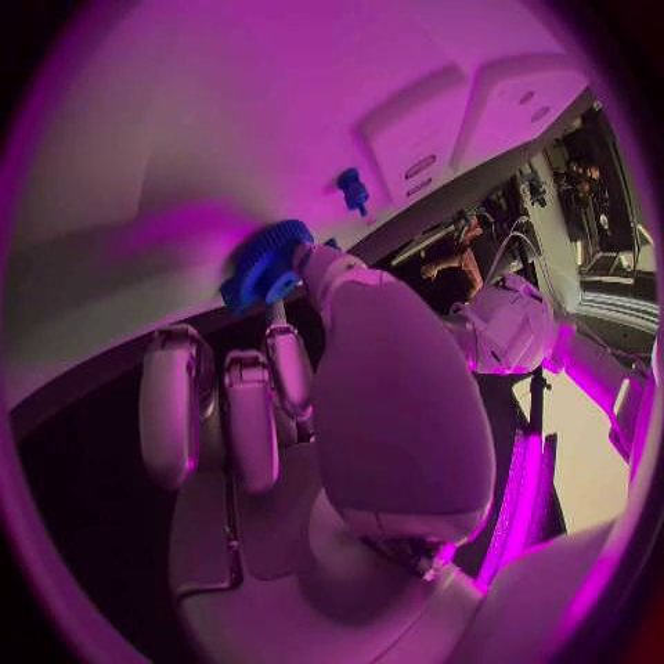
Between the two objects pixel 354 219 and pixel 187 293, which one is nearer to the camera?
pixel 187 293

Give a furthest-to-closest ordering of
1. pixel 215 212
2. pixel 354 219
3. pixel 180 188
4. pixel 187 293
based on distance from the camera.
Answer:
pixel 354 219 → pixel 187 293 → pixel 215 212 → pixel 180 188

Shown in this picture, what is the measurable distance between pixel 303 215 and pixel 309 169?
36mm

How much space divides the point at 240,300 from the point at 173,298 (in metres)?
0.045

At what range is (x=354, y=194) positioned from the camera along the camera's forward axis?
0.091 m

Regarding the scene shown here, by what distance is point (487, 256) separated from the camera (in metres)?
1.071

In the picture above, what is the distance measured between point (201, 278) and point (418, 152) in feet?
0.468

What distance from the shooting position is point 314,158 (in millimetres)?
66

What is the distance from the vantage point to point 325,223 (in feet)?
0.446

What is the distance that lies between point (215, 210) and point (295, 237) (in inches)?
2.01

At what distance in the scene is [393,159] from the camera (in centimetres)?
8.1

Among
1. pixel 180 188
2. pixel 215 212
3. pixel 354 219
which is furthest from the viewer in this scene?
pixel 354 219

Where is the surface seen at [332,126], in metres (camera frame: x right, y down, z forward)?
(0.002, -0.061, 0.054)

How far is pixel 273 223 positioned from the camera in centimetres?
9.6

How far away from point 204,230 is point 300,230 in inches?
2.24

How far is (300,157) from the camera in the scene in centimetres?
6.2

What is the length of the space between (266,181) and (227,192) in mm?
16

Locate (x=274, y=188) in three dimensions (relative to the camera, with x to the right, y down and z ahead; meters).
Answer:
(-0.023, -0.051, 0.072)

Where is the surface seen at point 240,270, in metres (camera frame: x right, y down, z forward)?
(-0.054, -0.031, 0.107)

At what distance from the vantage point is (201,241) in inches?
2.80

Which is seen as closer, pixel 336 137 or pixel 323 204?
pixel 336 137

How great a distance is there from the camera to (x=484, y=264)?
1094 millimetres
